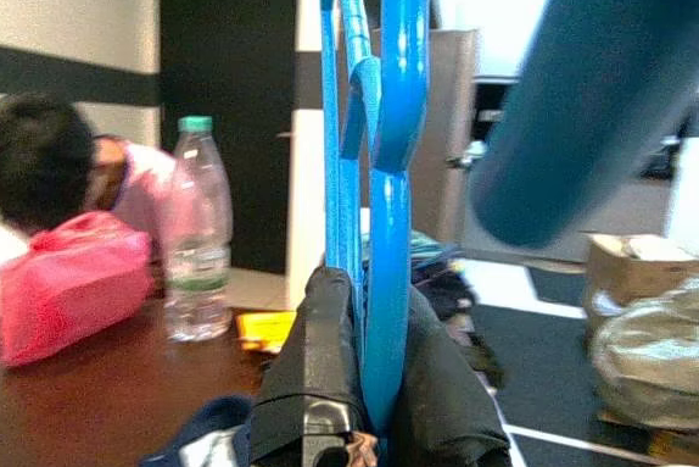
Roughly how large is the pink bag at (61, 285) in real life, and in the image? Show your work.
Actual size ≈ 19.3 cm
Opposite edges: (2, 315), (149, 242)
Size in the image = √((149 - 2)² + (315 - 242)²) = 164 px
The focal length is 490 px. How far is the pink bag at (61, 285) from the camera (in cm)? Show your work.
Distance from the camera = focal length × actual size / size in the image = 490 × 19.3 / 164 = 57.7 cm
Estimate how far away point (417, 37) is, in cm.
6.1
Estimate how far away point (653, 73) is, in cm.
7.9
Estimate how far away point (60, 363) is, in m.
0.54
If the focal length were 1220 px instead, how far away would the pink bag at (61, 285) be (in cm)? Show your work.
Distance from the camera = focal length × actual size / size in the image = 1220 × 19.3 / 164 = 143.6 cm
